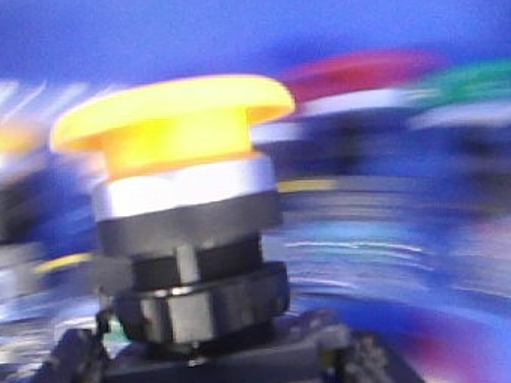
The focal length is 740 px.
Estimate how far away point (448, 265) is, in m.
0.259
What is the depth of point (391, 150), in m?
0.265
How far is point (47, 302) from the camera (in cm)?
24.2
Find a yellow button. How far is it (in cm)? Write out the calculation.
Location: (163, 126)
Edges: (51, 146), (293, 103)
Size in the image = sqrt((293 - 51)^2 + (146 - 103)^2) = 246 px
Actual size ≈ 3.5 cm
Distance = focal length * actual size / size in the image = 740 * 3.5 / 246 = 10.5 cm
